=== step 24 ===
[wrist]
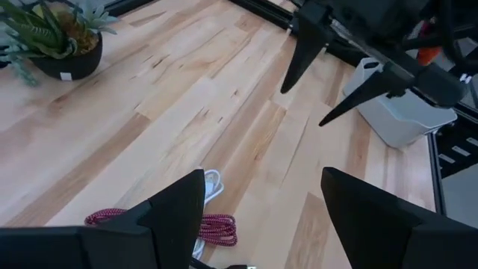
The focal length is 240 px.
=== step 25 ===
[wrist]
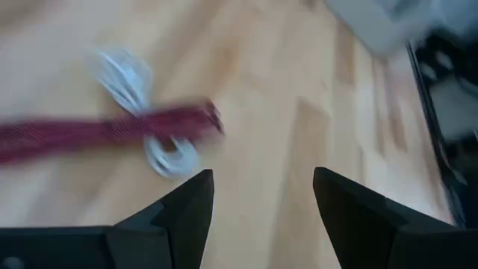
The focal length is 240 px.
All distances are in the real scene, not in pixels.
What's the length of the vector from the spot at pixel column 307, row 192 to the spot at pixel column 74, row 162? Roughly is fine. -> Approximately 202 mm
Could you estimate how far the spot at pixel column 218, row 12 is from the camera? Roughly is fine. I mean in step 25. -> Approximately 332 mm
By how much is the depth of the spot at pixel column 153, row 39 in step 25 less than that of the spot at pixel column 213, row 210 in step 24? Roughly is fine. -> 62 mm
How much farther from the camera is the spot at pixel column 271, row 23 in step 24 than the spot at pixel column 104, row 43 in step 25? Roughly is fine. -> 437 mm
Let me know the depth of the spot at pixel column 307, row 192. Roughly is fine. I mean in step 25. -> Approximately 240 mm
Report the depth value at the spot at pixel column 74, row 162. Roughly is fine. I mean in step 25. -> Approximately 173 mm
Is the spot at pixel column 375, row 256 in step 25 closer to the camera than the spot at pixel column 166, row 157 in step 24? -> Yep
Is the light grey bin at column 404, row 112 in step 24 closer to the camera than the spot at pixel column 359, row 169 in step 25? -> Nope
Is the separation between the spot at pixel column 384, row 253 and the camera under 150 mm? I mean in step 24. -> Yep
